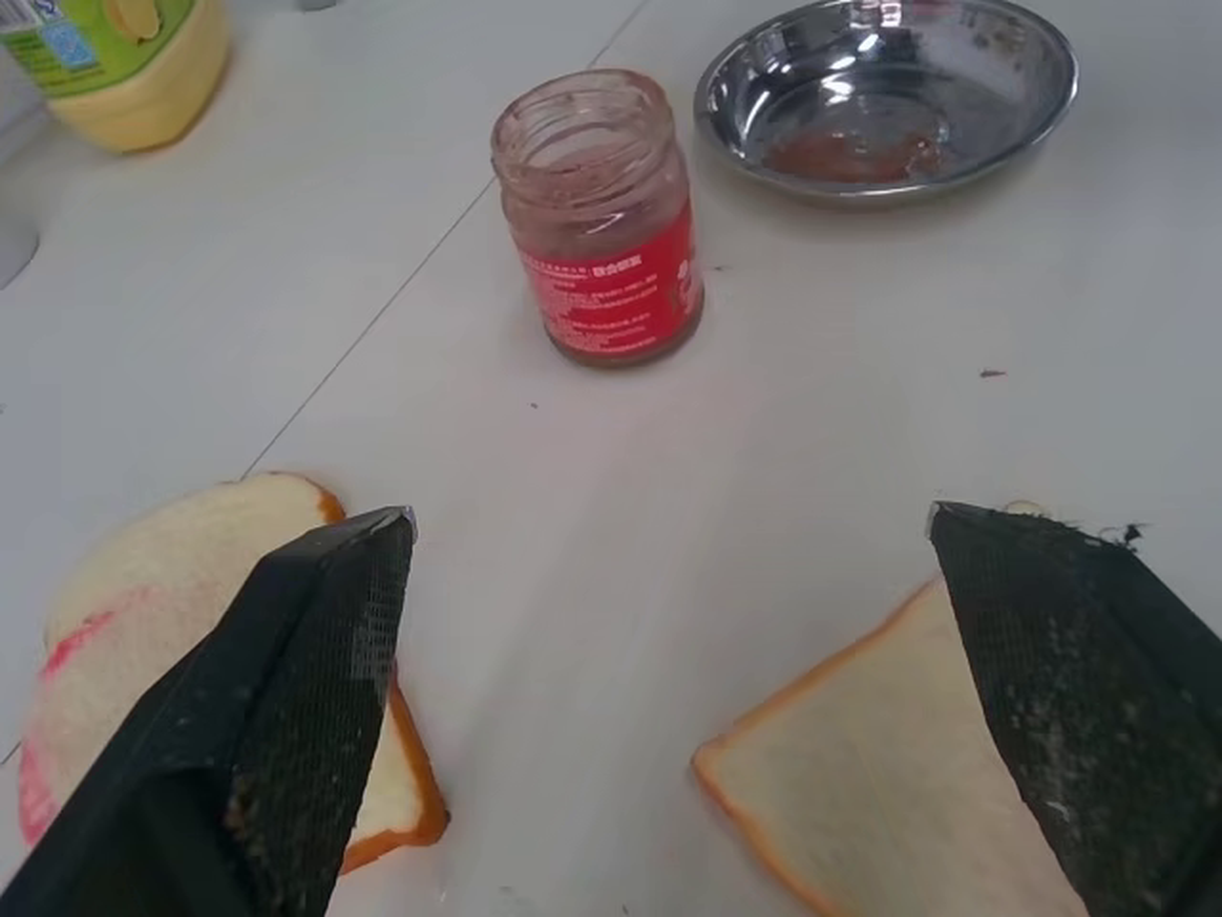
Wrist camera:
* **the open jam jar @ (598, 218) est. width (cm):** 5.5
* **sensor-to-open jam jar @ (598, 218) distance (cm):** 20.9
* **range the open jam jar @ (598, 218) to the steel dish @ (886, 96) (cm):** 18.3
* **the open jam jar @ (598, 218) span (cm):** 9.0
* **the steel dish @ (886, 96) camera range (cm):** 31.5
